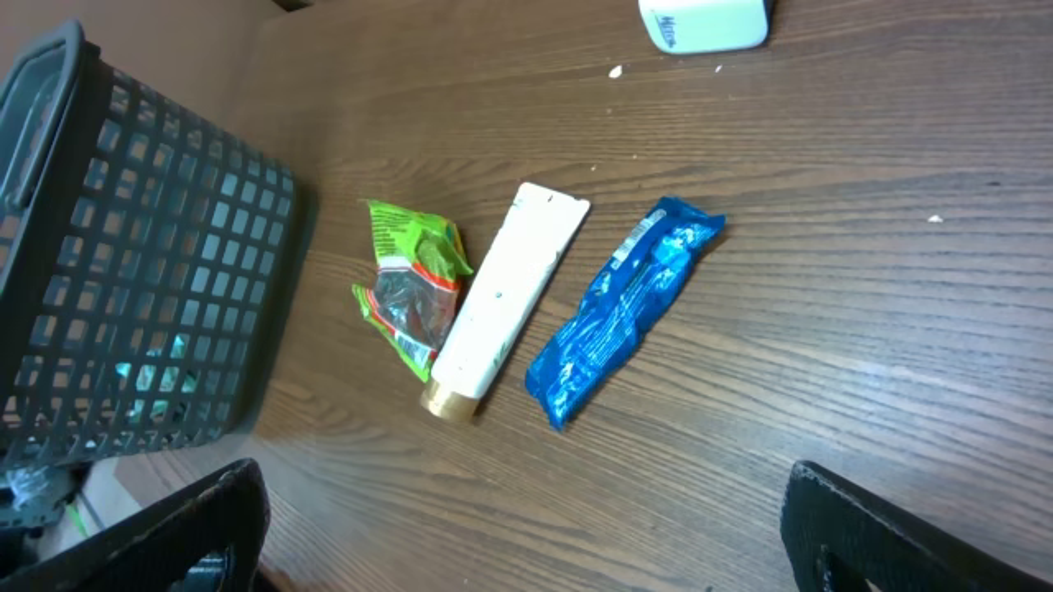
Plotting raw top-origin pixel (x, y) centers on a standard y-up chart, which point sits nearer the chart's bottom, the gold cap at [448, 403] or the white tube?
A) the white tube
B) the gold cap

A) the white tube

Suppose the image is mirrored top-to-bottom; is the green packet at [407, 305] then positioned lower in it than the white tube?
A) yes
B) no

B) no

